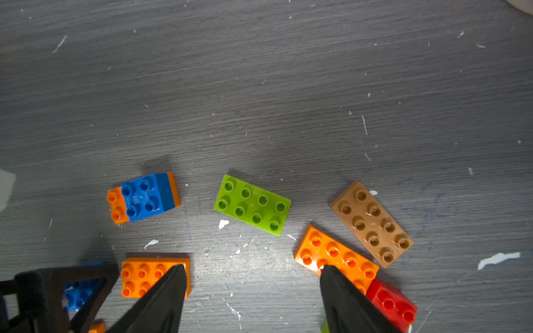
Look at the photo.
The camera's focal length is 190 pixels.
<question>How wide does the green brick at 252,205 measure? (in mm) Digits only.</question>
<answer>31</answer>
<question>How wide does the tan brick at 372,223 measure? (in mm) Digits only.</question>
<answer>32</answer>
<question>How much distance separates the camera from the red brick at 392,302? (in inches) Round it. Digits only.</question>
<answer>6</answer>
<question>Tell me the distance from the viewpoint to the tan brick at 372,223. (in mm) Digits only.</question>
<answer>154</answer>
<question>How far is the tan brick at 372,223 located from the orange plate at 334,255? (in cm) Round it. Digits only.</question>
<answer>4</answer>
